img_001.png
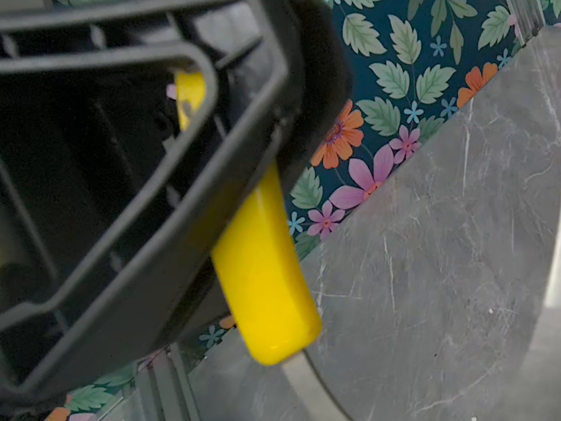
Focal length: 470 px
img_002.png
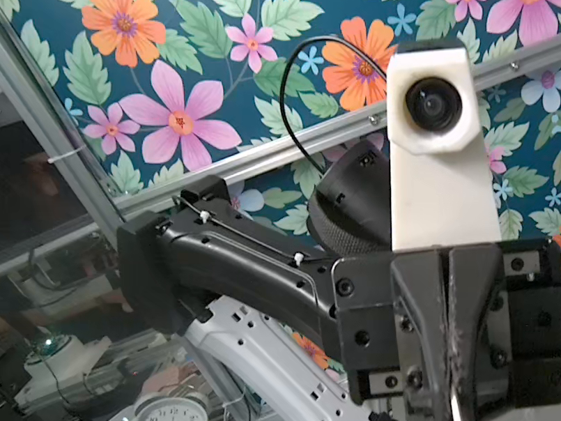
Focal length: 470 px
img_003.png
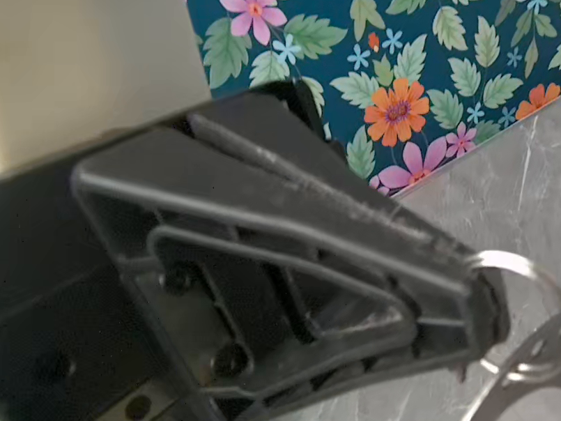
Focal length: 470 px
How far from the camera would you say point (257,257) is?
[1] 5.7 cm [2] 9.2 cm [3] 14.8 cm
2
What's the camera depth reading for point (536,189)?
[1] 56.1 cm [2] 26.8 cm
1
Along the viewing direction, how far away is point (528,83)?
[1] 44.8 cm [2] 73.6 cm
2
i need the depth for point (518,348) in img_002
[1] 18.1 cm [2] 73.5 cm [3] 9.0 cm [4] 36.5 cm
1
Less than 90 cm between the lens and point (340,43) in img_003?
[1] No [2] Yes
2
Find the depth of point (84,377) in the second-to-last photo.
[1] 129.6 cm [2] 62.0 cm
1
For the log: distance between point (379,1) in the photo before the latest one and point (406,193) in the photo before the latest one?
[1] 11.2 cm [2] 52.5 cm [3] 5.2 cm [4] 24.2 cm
2
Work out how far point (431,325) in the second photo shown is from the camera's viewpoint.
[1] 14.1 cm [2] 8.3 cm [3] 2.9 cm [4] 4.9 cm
1
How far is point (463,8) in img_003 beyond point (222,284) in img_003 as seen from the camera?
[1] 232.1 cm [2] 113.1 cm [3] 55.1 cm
3
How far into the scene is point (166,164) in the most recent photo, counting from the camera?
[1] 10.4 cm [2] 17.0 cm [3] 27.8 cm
1
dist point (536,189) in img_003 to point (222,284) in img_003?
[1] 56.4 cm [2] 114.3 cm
1
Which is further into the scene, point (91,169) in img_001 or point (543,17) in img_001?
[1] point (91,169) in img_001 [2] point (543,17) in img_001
2
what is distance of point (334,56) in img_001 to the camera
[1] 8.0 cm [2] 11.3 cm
1
